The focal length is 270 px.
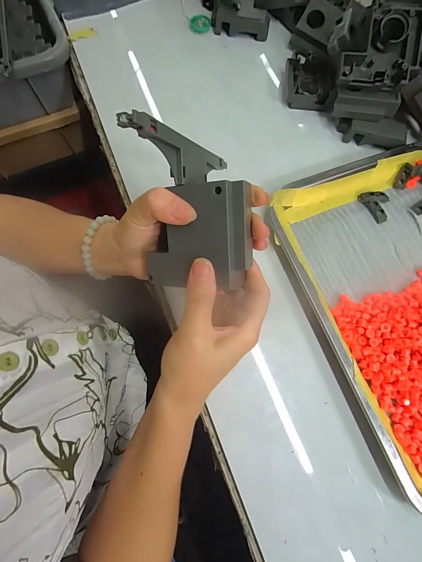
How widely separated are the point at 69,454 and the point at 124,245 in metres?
0.153

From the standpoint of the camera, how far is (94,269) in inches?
10.37

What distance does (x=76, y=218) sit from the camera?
281 millimetres

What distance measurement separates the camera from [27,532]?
0.464 feet

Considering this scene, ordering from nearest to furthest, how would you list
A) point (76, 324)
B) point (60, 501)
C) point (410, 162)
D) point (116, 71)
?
point (60, 501) → point (76, 324) → point (410, 162) → point (116, 71)

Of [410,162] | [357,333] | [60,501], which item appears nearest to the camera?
[60,501]

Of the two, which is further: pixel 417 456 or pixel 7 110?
pixel 7 110

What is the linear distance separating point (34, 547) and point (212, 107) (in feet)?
1.501

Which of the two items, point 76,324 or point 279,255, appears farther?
point 279,255

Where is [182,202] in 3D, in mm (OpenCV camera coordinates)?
(-19, -53, 182)

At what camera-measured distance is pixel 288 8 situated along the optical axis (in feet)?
1.254

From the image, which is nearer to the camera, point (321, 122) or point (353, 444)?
point (353, 444)

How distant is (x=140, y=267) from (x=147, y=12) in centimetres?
42.1

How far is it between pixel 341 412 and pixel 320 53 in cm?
45.9

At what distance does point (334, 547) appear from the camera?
0.786ft

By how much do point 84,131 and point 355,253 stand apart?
481mm

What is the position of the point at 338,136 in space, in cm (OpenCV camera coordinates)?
(17.0, -19.2, 35.8)

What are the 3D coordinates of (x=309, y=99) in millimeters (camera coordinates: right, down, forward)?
(128, -237, 352)

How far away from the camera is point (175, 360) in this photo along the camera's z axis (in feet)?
0.602

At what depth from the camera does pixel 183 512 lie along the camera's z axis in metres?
0.704

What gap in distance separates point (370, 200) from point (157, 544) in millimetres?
400

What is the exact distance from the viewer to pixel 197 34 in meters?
0.393

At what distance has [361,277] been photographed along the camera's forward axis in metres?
0.305
